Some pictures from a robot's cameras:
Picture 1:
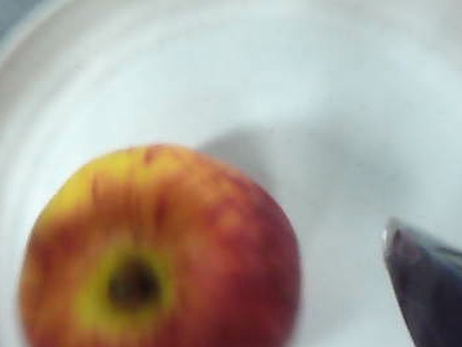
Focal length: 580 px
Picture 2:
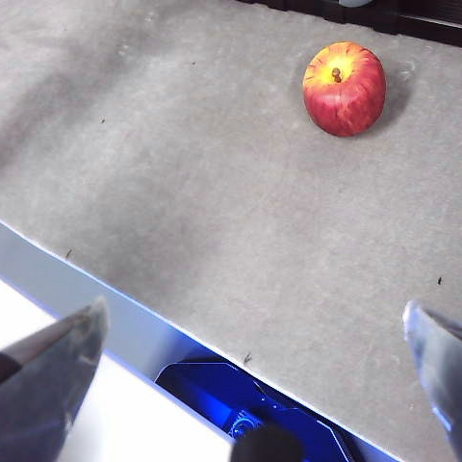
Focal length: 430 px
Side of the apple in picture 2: right.
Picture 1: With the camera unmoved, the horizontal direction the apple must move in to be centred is right.
